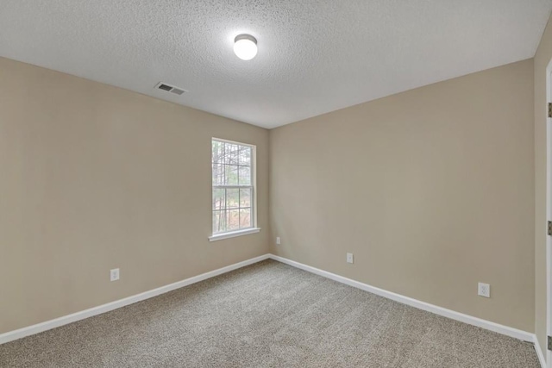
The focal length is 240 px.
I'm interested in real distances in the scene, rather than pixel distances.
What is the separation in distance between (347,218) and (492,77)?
2058mm

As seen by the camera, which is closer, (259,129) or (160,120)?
(160,120)

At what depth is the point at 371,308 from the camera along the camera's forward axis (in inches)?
101

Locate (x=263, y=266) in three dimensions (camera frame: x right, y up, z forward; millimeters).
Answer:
(-206, -1361, 3875)

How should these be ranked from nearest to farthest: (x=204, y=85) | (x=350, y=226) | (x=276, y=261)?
(x=204, y=85)
(x=350, y=226)
(x=276, y=261)

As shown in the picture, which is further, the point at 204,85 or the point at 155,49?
the point at 204,85

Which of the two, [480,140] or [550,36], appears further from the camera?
[480,140]

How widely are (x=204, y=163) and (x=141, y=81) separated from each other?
1.27 m

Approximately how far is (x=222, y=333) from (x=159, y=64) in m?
2.50

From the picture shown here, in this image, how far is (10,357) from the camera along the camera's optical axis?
1820mm

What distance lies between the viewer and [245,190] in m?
4.07

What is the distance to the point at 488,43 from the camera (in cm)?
181

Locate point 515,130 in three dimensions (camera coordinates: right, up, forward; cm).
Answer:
(207, 46, 204)

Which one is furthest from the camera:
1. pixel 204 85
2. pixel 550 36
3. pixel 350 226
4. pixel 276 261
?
pixel 276 261

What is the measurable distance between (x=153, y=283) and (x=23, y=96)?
2.28m

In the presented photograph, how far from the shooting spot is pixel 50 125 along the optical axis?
2219 millimetres

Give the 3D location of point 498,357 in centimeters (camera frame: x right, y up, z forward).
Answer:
(172, -133, 182)

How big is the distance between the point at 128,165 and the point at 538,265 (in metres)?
3.94

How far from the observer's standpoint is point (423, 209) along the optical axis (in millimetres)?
2545

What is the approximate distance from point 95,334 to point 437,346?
2.95 m

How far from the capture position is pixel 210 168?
3.47 metres

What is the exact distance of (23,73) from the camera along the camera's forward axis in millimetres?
2094

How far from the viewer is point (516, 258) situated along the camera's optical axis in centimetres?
204
